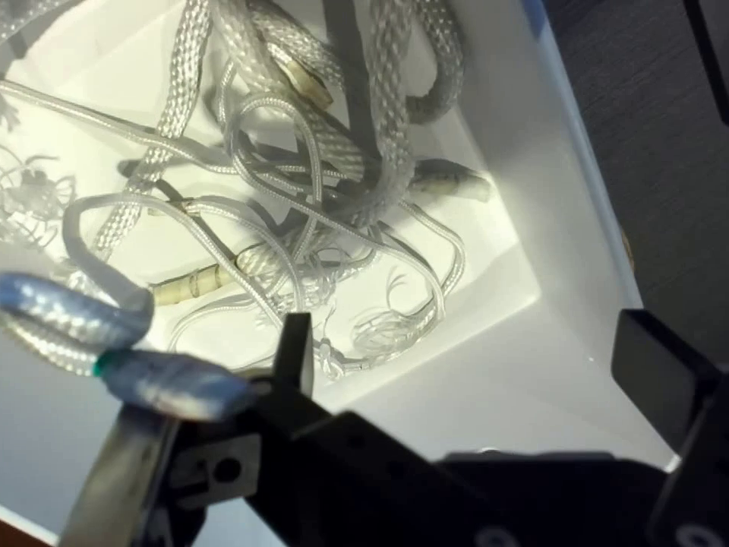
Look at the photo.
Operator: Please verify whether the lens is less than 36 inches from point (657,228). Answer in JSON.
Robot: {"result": false}
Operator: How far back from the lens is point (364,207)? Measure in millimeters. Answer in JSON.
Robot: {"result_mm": 362}
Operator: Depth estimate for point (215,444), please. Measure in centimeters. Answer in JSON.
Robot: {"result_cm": 11.1}
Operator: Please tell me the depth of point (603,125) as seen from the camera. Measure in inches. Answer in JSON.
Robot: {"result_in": 49.4}
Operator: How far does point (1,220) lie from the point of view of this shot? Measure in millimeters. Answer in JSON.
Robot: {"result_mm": 327}
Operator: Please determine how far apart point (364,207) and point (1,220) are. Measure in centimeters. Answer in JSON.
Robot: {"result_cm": 21.6}
